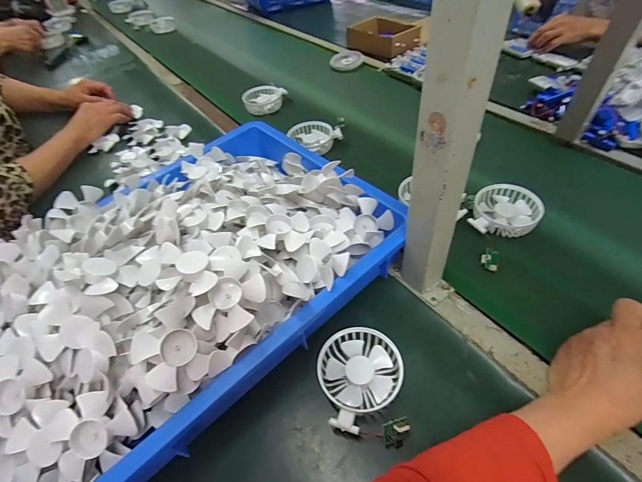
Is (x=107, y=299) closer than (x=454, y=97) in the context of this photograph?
No

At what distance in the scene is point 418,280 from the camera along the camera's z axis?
428 millimetres

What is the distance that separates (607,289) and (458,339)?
0.221m

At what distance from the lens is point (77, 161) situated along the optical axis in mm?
718

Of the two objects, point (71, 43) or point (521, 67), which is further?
point (71, 43)

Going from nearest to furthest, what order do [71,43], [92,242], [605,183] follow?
1. [92,242]
2. [605,183]
3. [71,43]

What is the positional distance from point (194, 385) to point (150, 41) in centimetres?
126.0

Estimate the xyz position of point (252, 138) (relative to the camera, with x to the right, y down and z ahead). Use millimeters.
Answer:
(-121, -180, 606)

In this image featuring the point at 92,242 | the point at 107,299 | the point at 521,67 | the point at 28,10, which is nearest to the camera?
the point at 107,299

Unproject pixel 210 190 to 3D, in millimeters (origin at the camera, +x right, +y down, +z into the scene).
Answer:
(-150, -69, 464)

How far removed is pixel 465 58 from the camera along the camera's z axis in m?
0.237

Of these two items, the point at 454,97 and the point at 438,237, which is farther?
the point at 438,237

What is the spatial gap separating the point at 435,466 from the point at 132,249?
37.3 cm

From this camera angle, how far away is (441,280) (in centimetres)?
44.7

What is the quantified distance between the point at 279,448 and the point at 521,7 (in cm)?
108.6

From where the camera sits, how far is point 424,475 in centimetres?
27.6

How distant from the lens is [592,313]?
1.379 feet

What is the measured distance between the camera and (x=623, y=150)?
0.567 metres

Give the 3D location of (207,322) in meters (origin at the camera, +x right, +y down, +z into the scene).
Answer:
(-0.106, 0.076, 0.321)

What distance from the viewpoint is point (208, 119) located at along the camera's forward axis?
30.25 inches

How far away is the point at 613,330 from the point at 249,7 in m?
1.515

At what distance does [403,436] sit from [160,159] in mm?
633

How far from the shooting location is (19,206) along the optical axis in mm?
609
